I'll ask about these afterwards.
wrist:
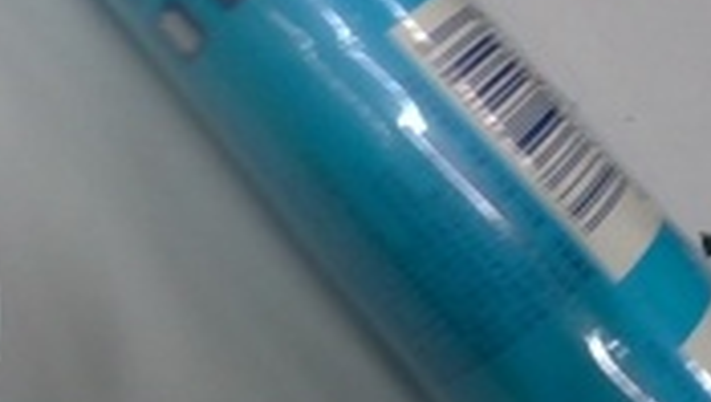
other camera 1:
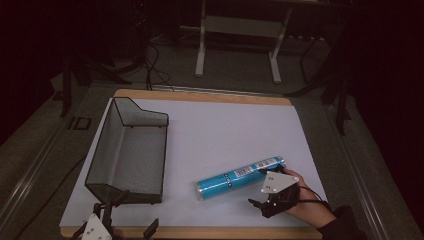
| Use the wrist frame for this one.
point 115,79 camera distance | 7.8 in |
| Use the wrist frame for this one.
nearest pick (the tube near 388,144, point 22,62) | the tube near 388,144 |
